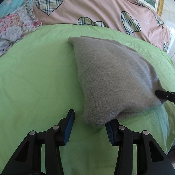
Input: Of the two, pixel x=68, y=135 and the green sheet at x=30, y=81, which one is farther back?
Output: The green sheet at x=30, y=81, it's more distant.
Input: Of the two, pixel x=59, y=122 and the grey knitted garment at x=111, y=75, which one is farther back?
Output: The grey knitted garment at x=111, y=75, it's more distant.
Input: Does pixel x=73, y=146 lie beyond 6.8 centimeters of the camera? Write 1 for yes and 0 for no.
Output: 1
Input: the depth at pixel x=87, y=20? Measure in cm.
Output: About 43.1 centimeters.
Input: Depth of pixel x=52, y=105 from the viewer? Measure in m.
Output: Around 0.119 meters.
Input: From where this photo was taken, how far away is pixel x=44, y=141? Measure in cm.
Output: It's 6.2 centimeters away.
